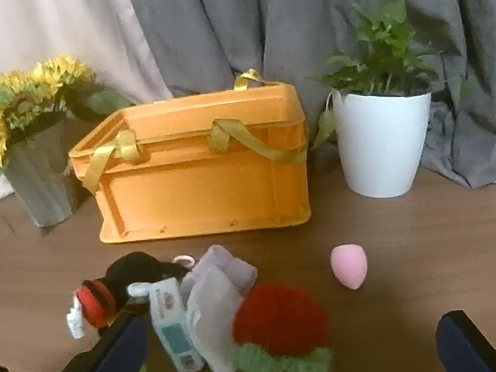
I'm about to grab the white pot at (379, 131). How wide is it? Answer in centimetres. Format: JSON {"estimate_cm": 12}
What's the depth to the orange plastic bin at (214, 163)? Answer in centimetres. Format: JSON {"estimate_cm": 40}
How far is it from the orange plastic bin at (214, 163) over to the white pot at (379, 131)? Answer in centimetres. Format: JSON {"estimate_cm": 21}
